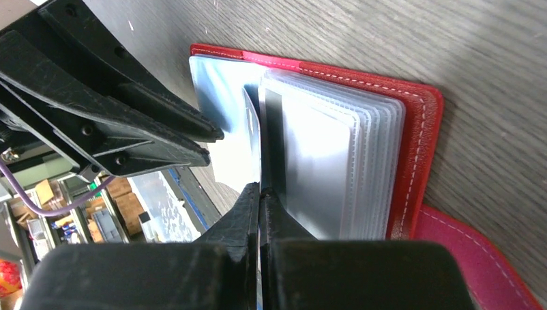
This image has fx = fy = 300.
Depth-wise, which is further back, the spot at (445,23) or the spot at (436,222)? spot at (436,222)
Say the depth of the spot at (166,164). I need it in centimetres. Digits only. 19.1
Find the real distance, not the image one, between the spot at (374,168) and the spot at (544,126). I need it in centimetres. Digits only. 4.3
